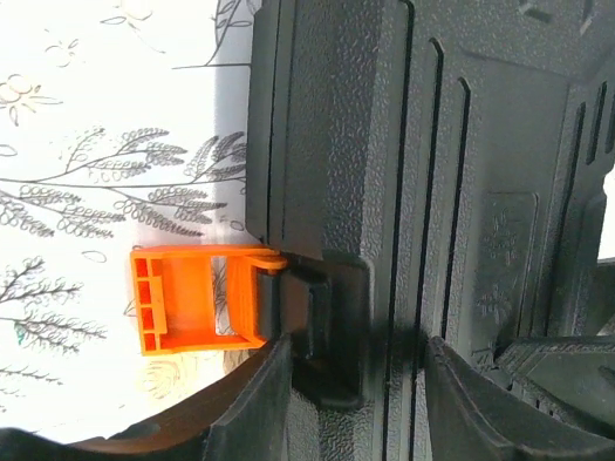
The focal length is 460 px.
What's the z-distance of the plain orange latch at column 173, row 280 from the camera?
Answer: 155 millimetres.
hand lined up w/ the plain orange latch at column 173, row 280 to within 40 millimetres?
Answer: No.
